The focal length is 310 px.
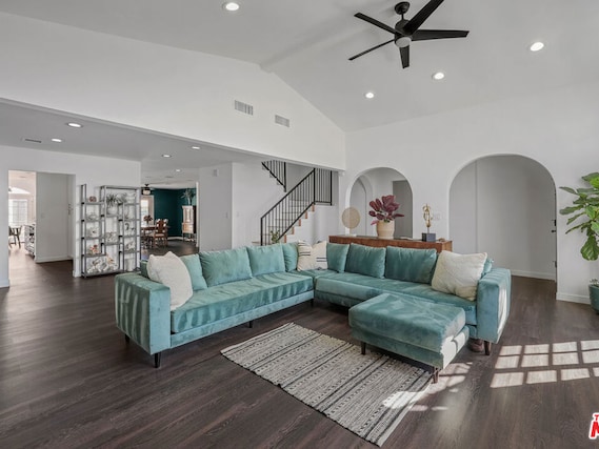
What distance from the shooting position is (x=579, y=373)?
2551mm

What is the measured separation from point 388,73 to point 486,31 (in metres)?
1.47

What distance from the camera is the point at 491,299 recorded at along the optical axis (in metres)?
2.86

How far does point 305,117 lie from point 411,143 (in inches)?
87.4

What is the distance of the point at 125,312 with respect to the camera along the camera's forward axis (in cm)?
302

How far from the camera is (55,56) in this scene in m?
3.28

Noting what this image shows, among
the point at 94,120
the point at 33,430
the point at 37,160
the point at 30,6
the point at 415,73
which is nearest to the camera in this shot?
the point at 33,430

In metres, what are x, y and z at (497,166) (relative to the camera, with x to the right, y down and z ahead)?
(4.25, -1.24, 6.52)

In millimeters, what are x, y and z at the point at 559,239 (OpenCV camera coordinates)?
(4024, 228, 4684)

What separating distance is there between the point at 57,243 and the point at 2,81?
6.89 meters

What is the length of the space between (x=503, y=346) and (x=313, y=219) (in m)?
5.38

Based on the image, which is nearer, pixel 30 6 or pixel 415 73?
pixel 30 6

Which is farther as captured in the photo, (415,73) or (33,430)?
(415,73)

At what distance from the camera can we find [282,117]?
233 inches

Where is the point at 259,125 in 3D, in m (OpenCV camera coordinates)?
(-0.71, -1.76, 5.45)

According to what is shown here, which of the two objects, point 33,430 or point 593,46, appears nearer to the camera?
point 33,430

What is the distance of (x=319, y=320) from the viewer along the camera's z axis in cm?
383

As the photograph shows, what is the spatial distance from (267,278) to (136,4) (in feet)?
11.0

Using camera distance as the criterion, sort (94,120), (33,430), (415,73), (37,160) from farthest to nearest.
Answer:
1. (37,160)
2. (415,73)
3. (94,120)
4. (33,430)

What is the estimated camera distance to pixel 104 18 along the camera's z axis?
10.7ft

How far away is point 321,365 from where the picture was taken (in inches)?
106

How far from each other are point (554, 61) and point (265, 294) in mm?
4980

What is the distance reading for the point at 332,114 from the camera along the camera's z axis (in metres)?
6.63
